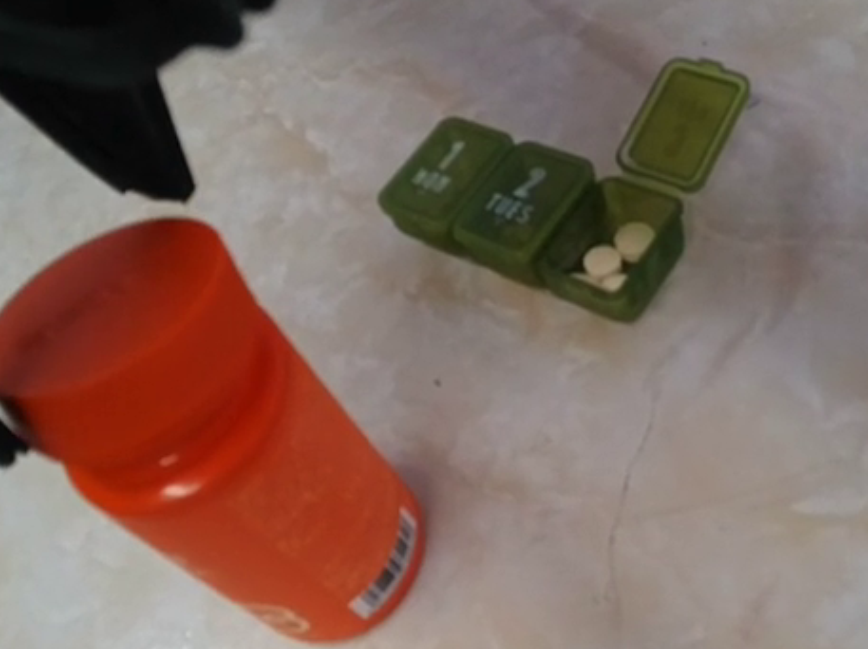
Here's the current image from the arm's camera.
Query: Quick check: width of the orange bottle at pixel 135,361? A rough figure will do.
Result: 2 inches.
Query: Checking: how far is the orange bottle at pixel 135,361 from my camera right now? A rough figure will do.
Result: 6 inches.
